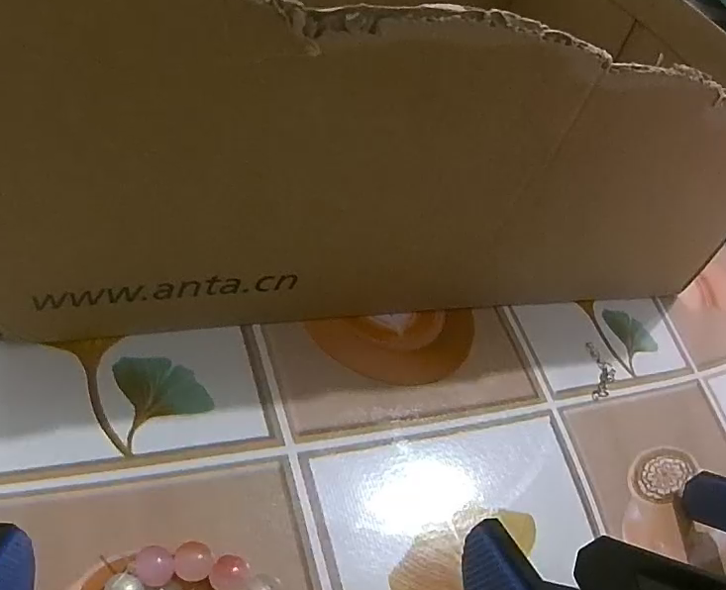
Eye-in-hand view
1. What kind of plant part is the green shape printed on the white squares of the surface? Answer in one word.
Leaf
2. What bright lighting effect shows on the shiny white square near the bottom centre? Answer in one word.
Glare
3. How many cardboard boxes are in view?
Just one
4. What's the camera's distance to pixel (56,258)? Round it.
Roughly 0.14 m.
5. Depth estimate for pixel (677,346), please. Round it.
0.25 m from the camera.
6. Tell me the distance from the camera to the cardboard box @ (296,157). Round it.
0.14 m or so.
